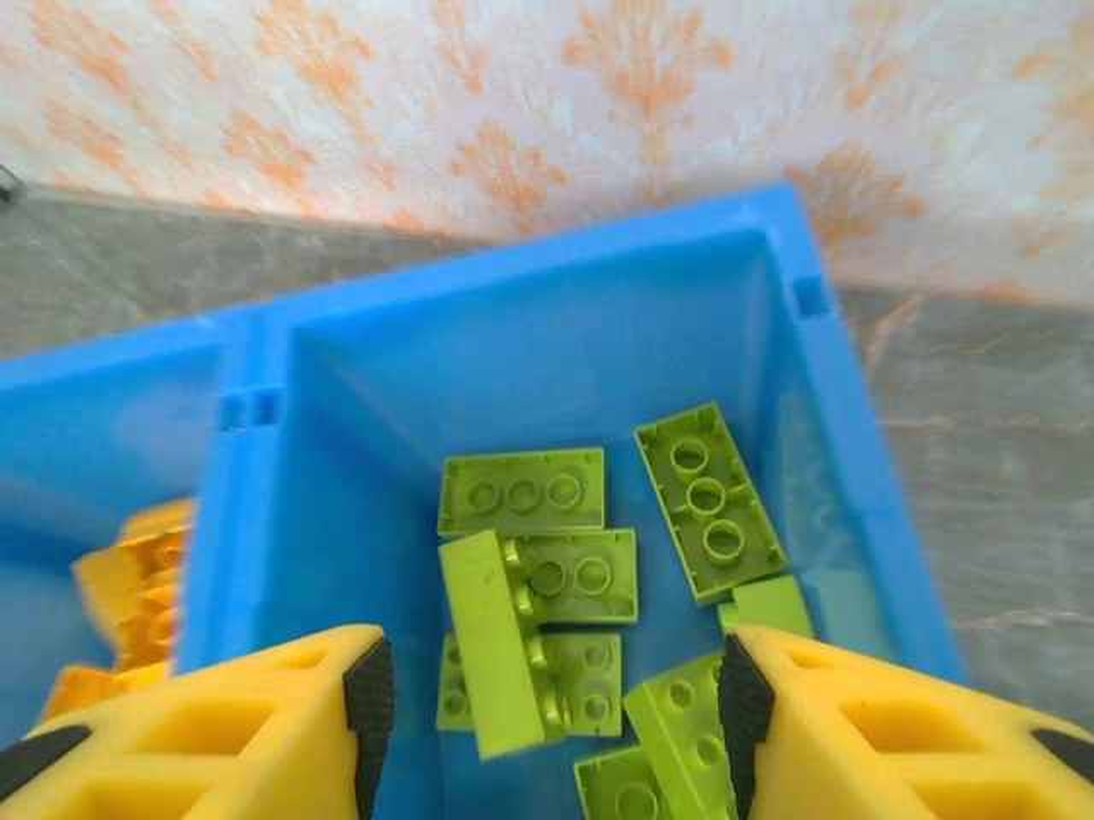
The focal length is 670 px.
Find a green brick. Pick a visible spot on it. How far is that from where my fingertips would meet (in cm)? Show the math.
Where the fingertips would meet: pixel (556, 655), depth ≈ 9.3 cm
Green brick: pixel (518, 708), depth ≈ 19.1 cm
Forward = object depth − fingertip depth = 19.1 − 9.3 = 9.8 cm
Right of the fingertips ≈ -1.0 cm
Down from the fingertips ≈ 5.2 cm
Distance = √(forward² + right² + down²) = √(9.8² + (-1.0)² + 5.2²) = 11.1 cm
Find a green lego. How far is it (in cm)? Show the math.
Location: (723, 533)
Edge pixels: (667, 519), (751, 485)
Apparent size = √((751 − 667)² + (519 − 485)²) = 91 px
Physical size ≈ 3.1 cm
Distance = focal length × physical size ÷ apparent size = 670 × 3.1 ÷ 91 = 22.8 cm
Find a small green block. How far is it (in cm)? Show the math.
Location: (549, 491)
Edge pixels: (441, 498), (605, 487)
Apparent size = √((605 − 441)² + (498 − 487)²) = 164 px
Physical size ≈ 6.4 cm
Distance = focal length × physical size ÷ apparent size = 670 × 6.4 ÷ 164 = 26.1 cm
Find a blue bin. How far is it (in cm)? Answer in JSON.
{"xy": [317, 409], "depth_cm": 19.4}
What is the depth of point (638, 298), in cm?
19.0
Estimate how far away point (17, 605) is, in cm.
25.2
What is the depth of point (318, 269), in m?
0.358
